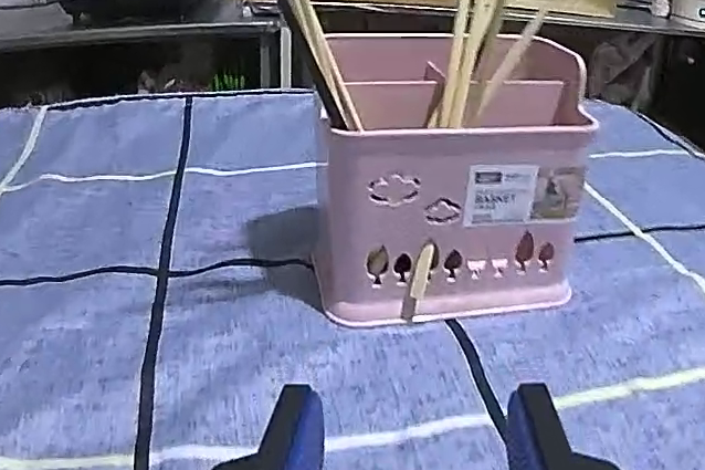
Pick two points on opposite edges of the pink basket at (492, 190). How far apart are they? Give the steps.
Actual size: about 14.3 cm
Edges: (320, 177), (584, 186)
Size in pixels = sqrt((584 - 320)^2 + (186 - 177)^2) = 264 px
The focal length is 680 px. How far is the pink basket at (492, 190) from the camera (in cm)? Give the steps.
Distance from the camera = focal length * actual size / size in pixels = 680 * 14.3 / 264 = 36.8 cm
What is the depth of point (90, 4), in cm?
117.5
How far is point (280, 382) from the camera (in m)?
0.32
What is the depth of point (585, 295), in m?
0.40
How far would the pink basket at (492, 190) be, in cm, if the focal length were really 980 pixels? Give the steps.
Distance from the camera = focal length * actual size / size in pixels = 980 * 14.3 / 264 = 53.1 cm
